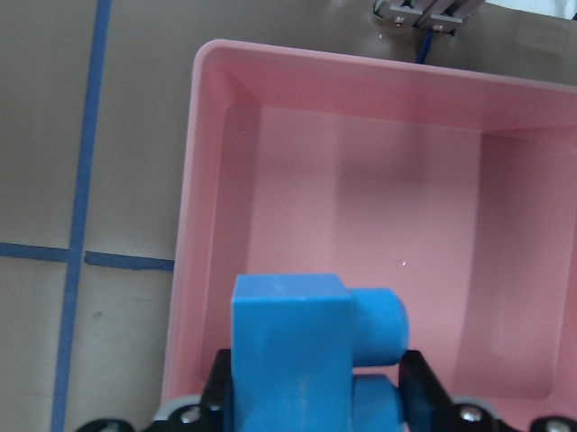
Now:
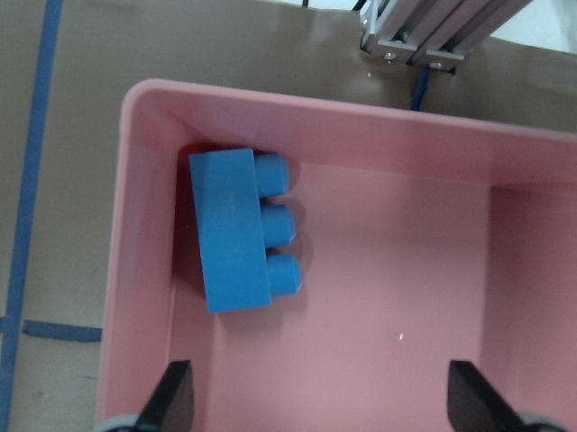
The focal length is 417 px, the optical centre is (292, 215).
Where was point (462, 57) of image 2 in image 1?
[461, 20]
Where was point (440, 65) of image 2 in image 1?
[442, 27]
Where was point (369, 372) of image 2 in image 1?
hidden
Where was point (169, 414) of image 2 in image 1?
on the gripper
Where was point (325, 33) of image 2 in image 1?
out of view
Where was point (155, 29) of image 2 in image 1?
out of view
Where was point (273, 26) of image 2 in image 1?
out of view
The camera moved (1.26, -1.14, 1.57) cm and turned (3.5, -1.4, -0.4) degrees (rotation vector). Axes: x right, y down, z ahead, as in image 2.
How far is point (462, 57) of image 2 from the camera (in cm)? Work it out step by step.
Match in image 1: (461, 20)
Lens distortion: small
With the camera's turn undone = (461, 20) rotated by (-3.5, 1.4, 0.4) degrees = (470, 50)
Disparity in x = 470 - 462 = 8 px, too small to triangulate
Estimated depth: about 28.5 cm
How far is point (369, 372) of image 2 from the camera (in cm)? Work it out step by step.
Match in image 1: hidden, so can't triangulate
Estimated depth: about 29.8 cm
